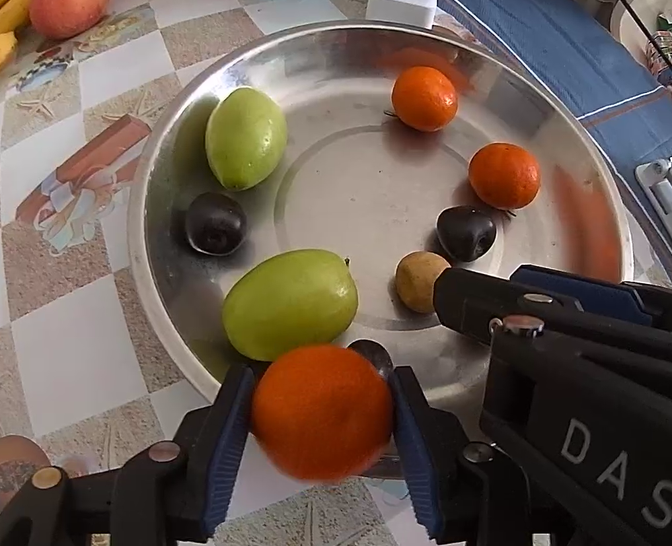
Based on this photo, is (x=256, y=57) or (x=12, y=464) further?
(x=256, y=57)

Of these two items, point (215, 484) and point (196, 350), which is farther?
point (196, 350)

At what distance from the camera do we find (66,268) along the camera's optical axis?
0.552 feet

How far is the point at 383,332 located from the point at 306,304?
0.153 feet

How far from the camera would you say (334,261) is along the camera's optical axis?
14.6cm

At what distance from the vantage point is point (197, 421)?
88 millimetres

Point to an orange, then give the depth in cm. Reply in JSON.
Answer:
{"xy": [323, 421], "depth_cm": 8.8}

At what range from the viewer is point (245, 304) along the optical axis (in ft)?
0.451

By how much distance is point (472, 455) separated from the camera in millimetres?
75

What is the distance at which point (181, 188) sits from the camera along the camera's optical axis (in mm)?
171

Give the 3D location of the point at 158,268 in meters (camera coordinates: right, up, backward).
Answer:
(-0.067, 0.002, -0.143)

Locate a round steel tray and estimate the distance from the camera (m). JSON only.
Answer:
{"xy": [594, 160], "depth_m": 0.177}

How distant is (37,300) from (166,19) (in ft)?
0.733

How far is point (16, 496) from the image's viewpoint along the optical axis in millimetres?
51

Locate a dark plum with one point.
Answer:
(376,355)

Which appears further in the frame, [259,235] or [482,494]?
[259,235]

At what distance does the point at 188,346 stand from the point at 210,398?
0.064 ft

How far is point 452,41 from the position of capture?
20.3 cm

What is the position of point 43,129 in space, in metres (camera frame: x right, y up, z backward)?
(-0.186, 0.092, -0.198)

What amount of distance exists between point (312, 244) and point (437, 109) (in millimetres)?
95
